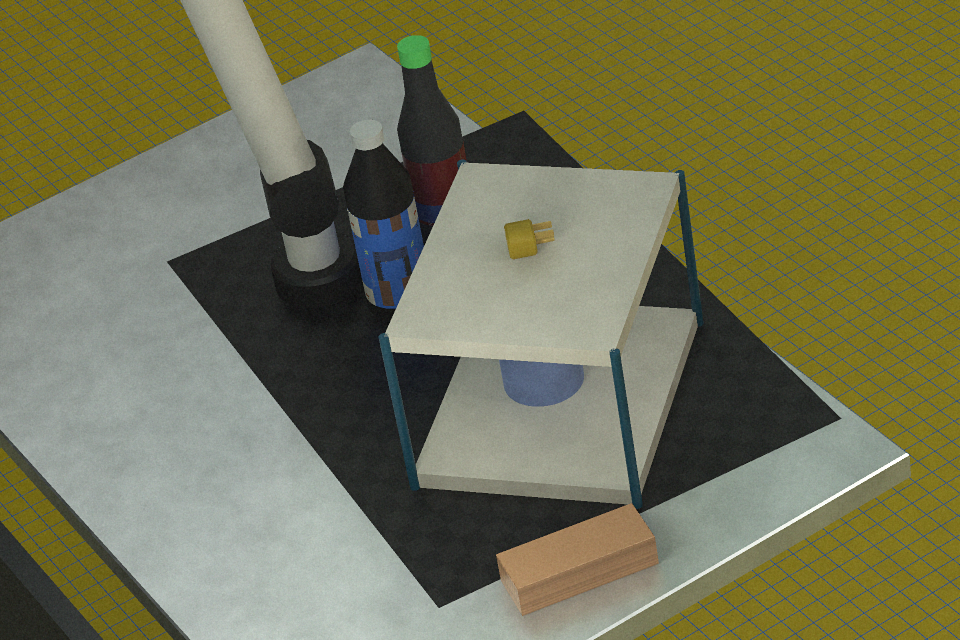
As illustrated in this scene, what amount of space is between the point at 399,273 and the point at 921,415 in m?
1.069

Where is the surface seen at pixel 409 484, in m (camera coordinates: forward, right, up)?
(2.776, -0.063, -0.146)

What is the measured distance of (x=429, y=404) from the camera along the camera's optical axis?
285.8cm

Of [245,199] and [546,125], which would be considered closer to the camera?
[245,199]

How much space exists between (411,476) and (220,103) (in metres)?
1.857

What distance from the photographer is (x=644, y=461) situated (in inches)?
107.46

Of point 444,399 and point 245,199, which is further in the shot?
point 245,199

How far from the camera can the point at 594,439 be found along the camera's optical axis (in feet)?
9.060

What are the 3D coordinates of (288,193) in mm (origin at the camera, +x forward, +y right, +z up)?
(2909, -178, 118)

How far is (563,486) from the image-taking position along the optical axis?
2.722 meters

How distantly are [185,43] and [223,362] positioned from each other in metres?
1.789

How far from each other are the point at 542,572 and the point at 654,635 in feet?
3.172

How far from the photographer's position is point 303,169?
291.3 centimetres

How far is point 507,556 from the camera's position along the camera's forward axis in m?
2.639

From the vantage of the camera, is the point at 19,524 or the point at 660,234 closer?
the point at 660,234

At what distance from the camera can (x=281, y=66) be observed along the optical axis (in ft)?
15.038

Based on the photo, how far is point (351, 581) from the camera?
105.90 inches
